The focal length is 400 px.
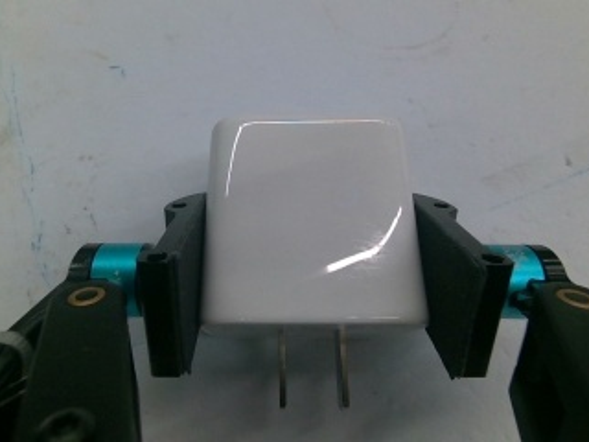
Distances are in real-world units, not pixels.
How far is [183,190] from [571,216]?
0.12 meters

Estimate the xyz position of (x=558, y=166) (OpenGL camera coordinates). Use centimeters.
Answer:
(8.1, 1.7, -12.7)

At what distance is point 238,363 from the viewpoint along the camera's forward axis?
10.2 centimetres

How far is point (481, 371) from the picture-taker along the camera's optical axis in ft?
0.24

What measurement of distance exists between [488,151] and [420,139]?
2.1 cm

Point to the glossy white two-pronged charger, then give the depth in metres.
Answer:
[308, 221], 0.076 metres

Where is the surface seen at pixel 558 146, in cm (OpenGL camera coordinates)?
(8.3, 2.3, -13.0)

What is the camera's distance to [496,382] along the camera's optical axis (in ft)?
0.34

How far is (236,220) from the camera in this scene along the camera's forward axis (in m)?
0.07

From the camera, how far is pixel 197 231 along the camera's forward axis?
7.7 cm

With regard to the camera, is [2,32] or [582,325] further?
[2,32]

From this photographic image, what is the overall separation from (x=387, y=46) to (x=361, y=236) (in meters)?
0.10

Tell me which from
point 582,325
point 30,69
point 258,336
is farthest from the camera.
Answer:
point 30,69

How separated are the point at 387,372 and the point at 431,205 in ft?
0.15

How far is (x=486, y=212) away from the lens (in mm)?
121

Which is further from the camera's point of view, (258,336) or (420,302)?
(258,336)

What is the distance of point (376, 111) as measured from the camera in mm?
132

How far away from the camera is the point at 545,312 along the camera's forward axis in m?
0.07
